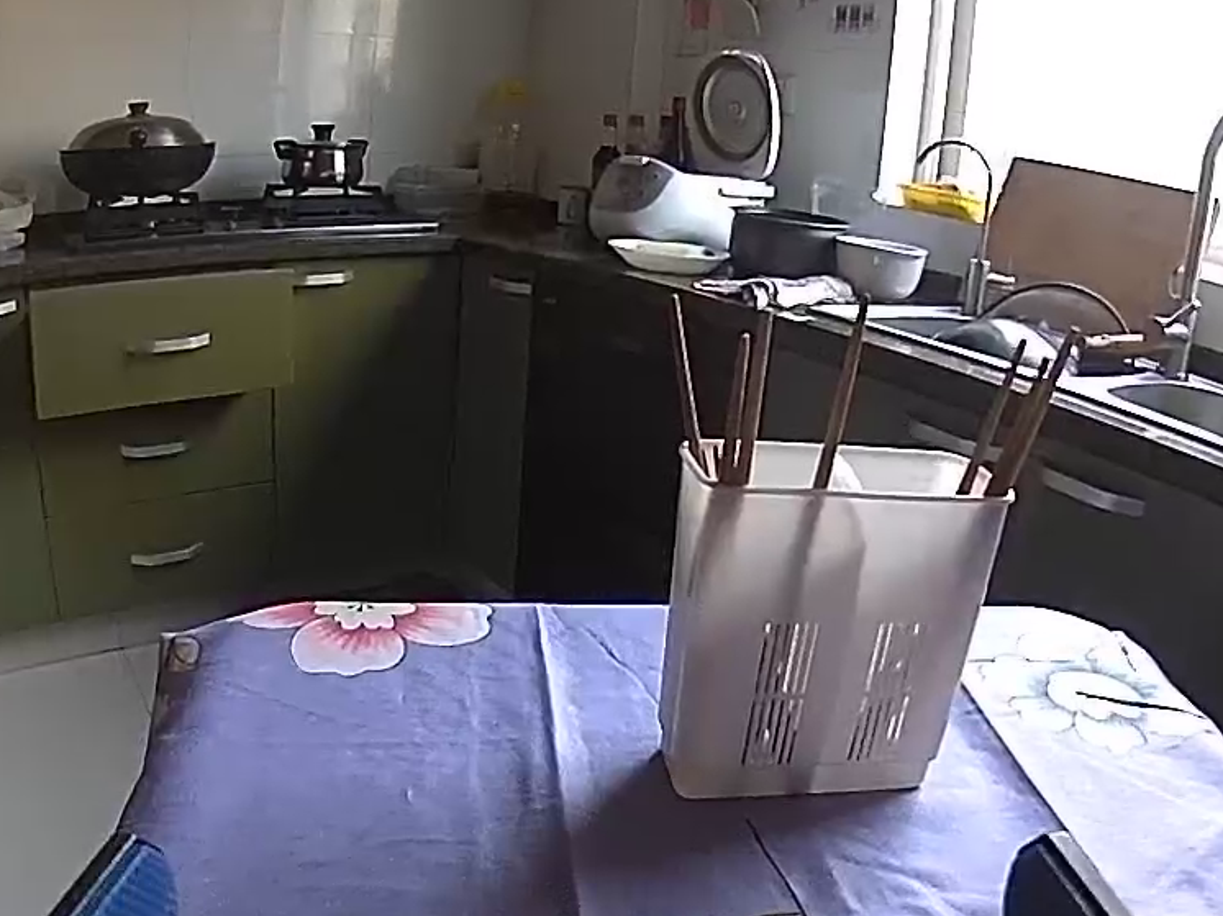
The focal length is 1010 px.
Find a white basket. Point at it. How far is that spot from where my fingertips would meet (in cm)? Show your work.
Where the fingertips would meet: at (586, 829), depth ≈ 13.1 cm
White basket: at (820, 613), depth ≈ 43.1 cm
Ahead = object depth - fingertip depth = 43.1 - 13.1 = 30.0 cm
Right of the fingertips ≈ 10.1 cm
Down from the fingertips ≈ -1.4 cm
Straight-line distance = sqrt(ahead^2 + right^2 + down^2) = sqrt(30.0^2 + 10.1^2 + (-1.4)^2) = 31.7 cm
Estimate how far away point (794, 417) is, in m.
1.329
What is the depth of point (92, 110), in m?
1.904
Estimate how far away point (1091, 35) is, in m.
1.468
